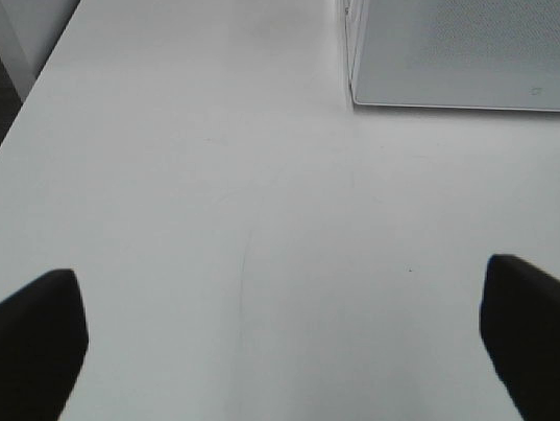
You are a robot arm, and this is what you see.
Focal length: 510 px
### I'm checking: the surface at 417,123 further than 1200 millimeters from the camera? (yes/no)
No

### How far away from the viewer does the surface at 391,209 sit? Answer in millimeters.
454

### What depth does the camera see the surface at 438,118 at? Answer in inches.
20.9

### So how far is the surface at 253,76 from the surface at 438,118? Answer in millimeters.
206

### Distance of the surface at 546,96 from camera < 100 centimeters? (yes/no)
Yes

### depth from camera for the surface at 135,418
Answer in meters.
0.343

